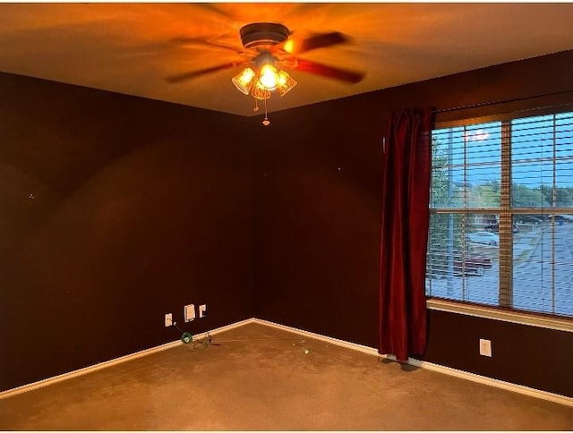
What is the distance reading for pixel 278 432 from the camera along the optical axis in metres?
2.64

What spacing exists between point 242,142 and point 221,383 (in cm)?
247

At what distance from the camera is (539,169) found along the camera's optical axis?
2.98 metres

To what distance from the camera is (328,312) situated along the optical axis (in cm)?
422

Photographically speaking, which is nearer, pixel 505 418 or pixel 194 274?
pixel 505 418

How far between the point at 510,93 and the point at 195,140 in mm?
2686

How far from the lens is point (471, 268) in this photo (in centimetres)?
333

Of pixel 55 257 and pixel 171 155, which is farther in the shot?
pixel 171 155

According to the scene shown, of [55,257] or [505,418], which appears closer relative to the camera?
[505,418]

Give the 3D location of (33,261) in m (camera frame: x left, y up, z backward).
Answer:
(1.83, -0.33, -3.29)

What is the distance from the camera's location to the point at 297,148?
14.5ft

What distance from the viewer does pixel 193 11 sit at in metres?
2.09

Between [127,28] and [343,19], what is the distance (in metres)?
1.08

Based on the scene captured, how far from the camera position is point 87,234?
3576 mm

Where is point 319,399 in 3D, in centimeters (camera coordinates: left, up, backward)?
(-22, -122, -303)

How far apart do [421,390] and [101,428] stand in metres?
2.08

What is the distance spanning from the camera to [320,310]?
429 cm

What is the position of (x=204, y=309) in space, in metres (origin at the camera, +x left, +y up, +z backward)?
(0.80, -0.91, -4.43)

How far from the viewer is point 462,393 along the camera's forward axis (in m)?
3.10

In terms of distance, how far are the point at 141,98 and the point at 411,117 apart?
223 centimetres

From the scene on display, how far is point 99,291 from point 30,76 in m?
1.68

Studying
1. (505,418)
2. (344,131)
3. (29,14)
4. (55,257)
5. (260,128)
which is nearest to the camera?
(29,14)

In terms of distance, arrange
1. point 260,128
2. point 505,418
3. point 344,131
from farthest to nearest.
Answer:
point 260,128
point 344,131
point 505,418
